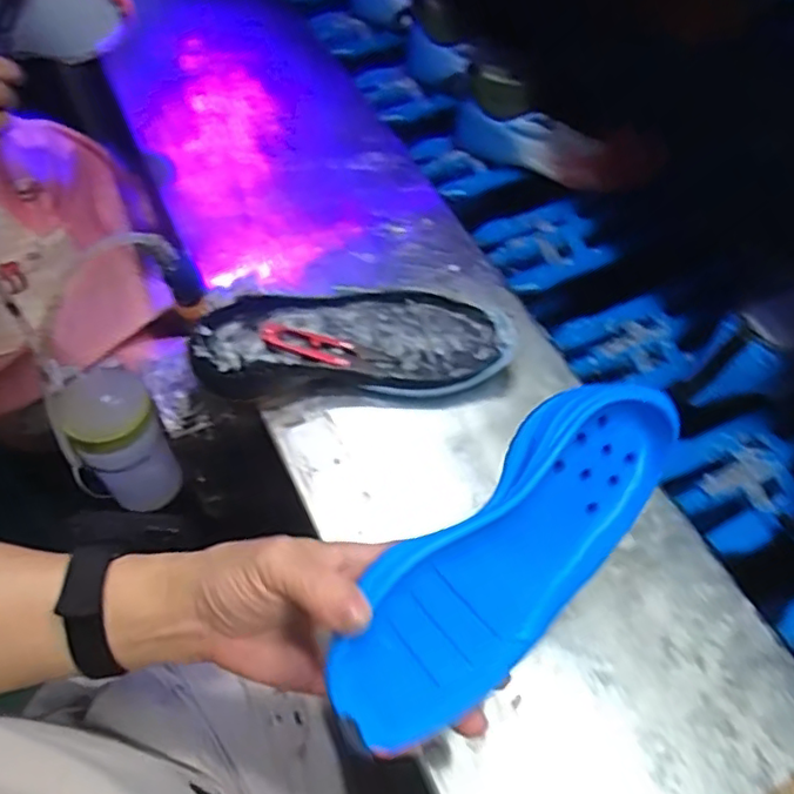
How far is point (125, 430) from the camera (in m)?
0.58
